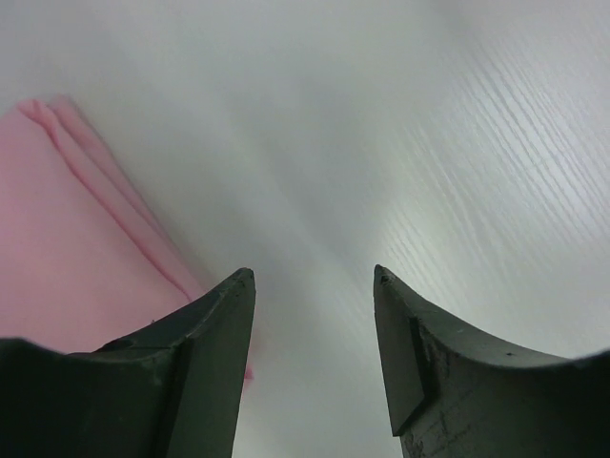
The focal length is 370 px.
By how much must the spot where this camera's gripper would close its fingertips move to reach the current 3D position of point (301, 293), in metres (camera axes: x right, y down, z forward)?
(-0.006, 0.018, 0.069)

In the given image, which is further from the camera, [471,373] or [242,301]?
[242,301]

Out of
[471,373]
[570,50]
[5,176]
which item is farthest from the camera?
[5,176]

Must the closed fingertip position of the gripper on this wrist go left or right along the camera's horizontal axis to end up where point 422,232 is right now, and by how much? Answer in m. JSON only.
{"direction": "right", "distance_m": 0.062}

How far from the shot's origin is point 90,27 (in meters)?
0.204

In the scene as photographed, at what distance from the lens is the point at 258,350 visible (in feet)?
0.741

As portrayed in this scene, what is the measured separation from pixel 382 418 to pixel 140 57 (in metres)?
0.254

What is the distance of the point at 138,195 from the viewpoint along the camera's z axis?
0.712 ft

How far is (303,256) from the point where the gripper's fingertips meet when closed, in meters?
0.065

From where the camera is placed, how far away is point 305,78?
0.199 metres

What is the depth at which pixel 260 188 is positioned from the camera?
21.0 cm

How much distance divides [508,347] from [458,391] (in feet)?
0.063

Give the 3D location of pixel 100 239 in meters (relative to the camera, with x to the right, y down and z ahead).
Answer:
(-0.127, 0.006, 0.224)

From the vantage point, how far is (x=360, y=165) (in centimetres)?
20.3

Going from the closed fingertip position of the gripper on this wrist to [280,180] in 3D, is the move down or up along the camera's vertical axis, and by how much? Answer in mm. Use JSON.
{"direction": "up", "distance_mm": 46}

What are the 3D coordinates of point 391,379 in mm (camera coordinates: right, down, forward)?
(25, 45, 113)

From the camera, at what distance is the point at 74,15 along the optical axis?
0.204m

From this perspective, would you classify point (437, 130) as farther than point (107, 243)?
No

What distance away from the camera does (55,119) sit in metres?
0.214

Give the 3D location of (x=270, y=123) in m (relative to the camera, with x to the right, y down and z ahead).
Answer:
(-0.022, -0.058, 0.204)

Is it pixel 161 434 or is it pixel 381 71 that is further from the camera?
pixel 381 71

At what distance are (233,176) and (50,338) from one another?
16.2cm

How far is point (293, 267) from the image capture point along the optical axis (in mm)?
216

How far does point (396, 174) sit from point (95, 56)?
0.592 ft

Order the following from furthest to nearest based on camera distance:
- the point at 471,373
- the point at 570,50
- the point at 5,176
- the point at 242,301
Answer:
the point at 5,176 > the point at 570,50 > the point at 242,301 > the point at 471,373

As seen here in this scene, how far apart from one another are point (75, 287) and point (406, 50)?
239 millimetres

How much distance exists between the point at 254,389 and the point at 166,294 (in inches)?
3.15
